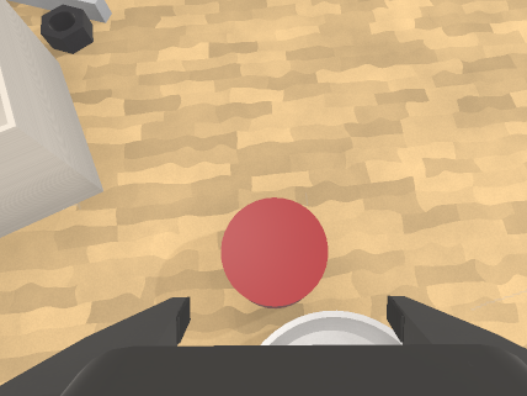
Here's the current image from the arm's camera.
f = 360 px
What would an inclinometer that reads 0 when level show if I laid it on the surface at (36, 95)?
90°
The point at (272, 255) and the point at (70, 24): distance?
21 centimeters
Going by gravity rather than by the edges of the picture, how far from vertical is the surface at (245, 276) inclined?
90°
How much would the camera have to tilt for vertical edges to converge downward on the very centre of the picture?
18°
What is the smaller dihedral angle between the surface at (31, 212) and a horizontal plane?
90°
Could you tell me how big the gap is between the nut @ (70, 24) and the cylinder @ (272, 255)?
16 centimeters
